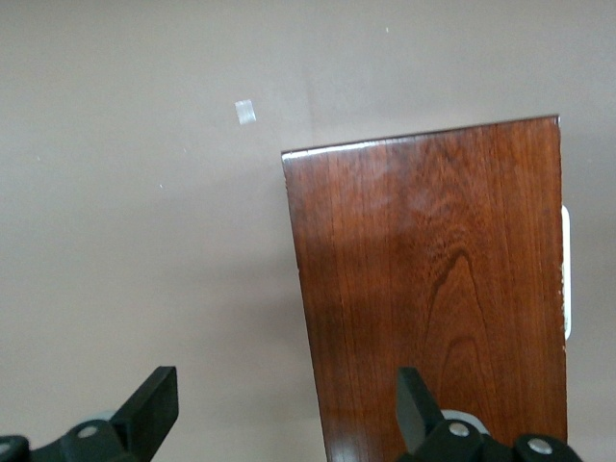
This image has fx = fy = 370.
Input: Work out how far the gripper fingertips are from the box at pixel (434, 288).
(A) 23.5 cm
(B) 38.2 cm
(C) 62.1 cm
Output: (A)
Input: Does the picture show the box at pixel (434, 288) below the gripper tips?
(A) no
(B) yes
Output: (A)
